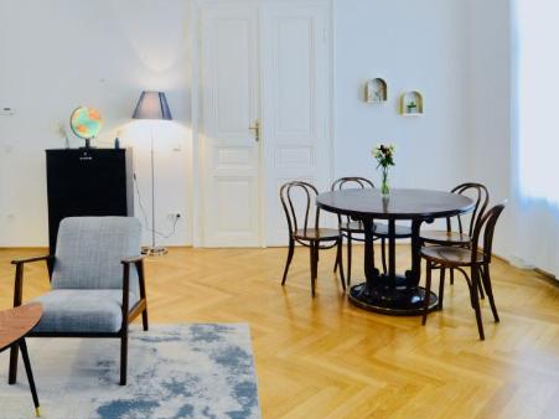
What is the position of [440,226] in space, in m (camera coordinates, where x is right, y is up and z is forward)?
(1.74, -0.14, 6.42)

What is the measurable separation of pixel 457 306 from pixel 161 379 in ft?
7.49

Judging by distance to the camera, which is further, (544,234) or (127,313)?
(544,234)

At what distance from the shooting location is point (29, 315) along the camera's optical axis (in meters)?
2.49

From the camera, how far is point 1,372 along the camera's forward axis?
298 centimetres

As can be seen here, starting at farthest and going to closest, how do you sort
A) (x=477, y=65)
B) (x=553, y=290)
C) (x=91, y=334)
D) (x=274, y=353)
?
(x=477, y=65), (x=553, y=290), (x=274, y=353), (x=91, y=334)

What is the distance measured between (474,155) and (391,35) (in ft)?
4.96

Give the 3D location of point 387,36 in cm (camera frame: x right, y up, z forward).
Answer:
(111, 184, 581)

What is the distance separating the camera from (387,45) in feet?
19.1

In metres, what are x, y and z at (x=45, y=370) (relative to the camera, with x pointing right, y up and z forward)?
(-1.29, -0.86, 3.01)

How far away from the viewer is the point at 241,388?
9.47 ft

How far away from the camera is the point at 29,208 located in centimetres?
576

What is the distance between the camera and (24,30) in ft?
17.9

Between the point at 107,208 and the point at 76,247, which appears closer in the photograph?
the point at 76,247

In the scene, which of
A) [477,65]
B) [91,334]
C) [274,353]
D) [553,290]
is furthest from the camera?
[477,65]

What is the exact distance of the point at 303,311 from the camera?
4047 millimetres

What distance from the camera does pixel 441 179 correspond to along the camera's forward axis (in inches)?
239

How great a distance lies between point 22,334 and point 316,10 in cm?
457

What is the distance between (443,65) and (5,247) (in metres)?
5.05

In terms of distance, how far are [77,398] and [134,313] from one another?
0.57 meters

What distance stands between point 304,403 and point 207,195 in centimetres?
344

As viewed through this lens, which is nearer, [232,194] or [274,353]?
[274,353]

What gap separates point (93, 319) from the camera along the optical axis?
274 centimetres
